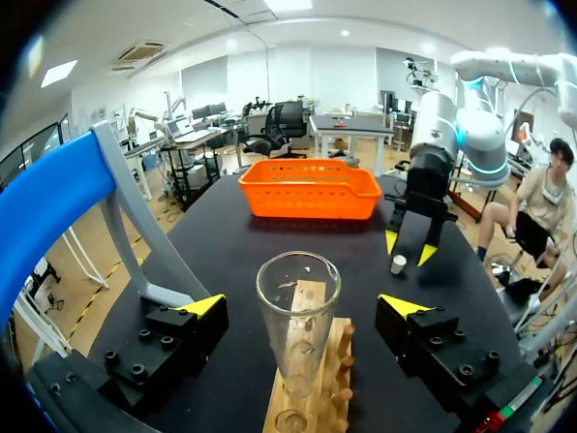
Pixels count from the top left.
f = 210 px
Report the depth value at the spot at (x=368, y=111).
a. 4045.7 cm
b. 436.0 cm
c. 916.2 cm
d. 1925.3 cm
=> b
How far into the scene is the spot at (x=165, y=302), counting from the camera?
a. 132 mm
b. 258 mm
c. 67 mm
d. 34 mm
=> b
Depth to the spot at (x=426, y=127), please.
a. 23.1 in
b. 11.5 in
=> b
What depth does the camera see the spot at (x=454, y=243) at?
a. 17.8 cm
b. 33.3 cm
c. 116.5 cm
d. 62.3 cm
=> b
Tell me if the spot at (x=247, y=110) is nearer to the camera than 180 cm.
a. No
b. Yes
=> a
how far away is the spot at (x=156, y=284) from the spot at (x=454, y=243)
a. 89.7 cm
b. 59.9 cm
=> b
